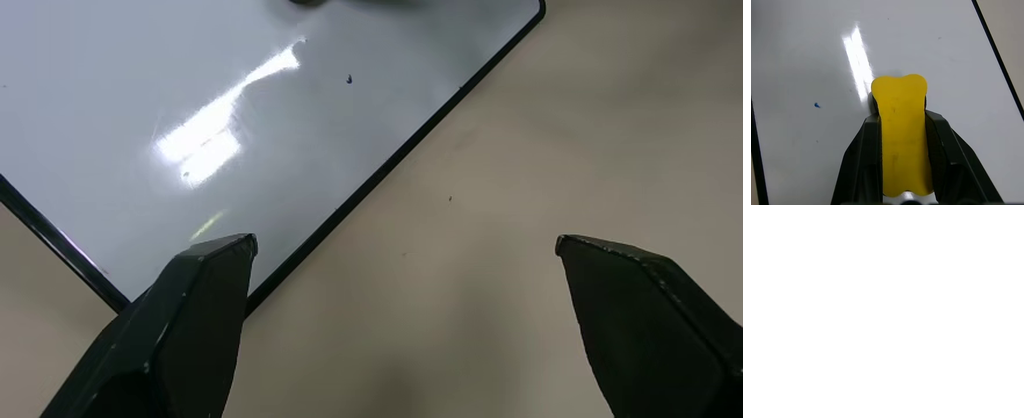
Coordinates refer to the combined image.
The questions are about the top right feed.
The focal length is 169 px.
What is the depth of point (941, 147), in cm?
6.7
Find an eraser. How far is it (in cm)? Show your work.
Pixel: (901, 128)
Edges: (898, 77), (905, 191)
Size in the image = sqrt((905 - 898)^2 + (191 - 77)^2) = 114 px
Physical size: about 6.1 cm
Depth = focal length * physical size / size in the image = 169 * 6.1 / 114 = 9.0 cm
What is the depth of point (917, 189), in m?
0.080
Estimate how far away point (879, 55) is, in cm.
12.6
